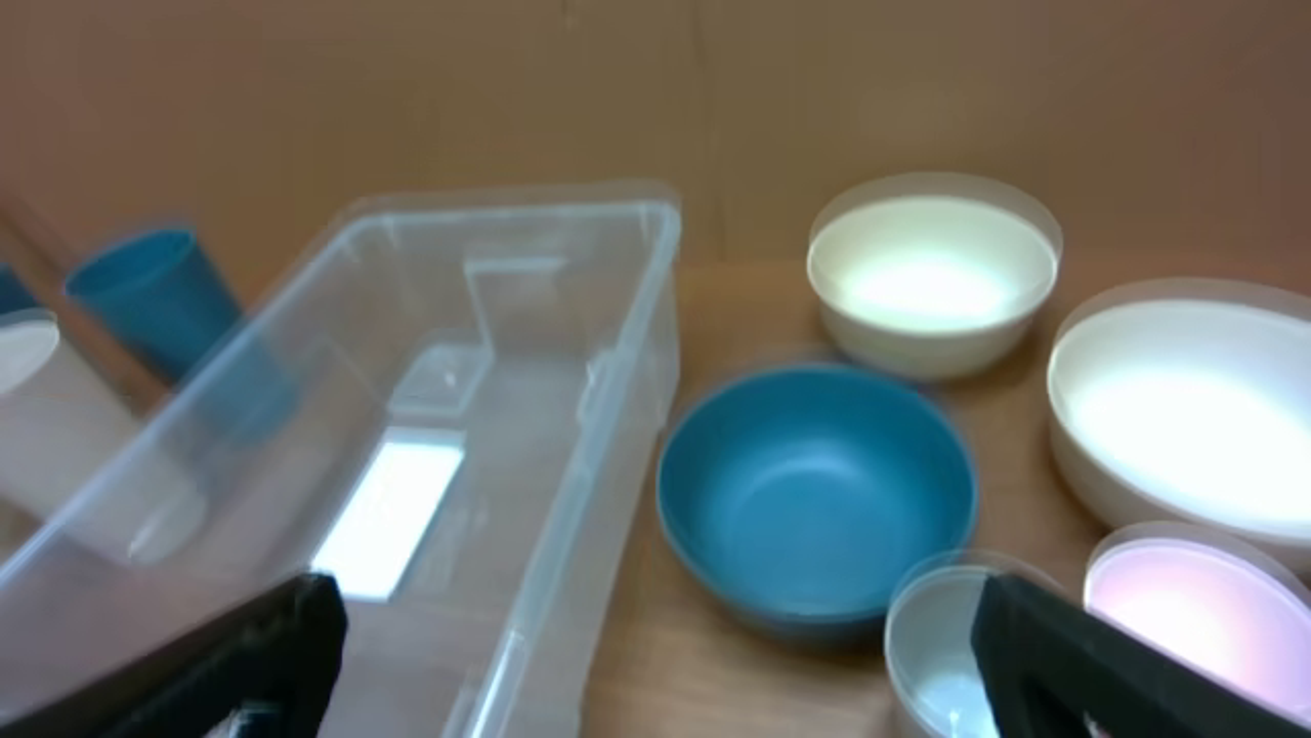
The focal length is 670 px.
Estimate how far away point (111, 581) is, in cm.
35.3
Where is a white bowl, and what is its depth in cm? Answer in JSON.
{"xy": [935, 244], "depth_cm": 52.8}
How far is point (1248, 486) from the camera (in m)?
0.37
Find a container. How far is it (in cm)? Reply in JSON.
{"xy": [466, 329], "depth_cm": 57.8}
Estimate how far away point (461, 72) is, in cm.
56.5
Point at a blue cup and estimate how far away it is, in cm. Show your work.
Pixel: (148, 285)
Edge pixels: (157, 370), (227, 292)
Apparent size = √((227 - 157)² + (370 - 292)²) = 105 px
True size ≈ 7.6 cm
Distance = focal length × true size / apparent size = 670 × 7.6 / 105 = 48.5 cm
